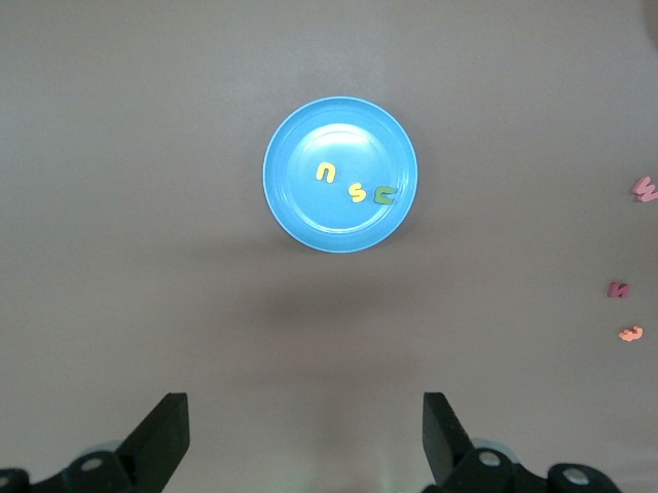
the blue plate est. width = 19.6 cm
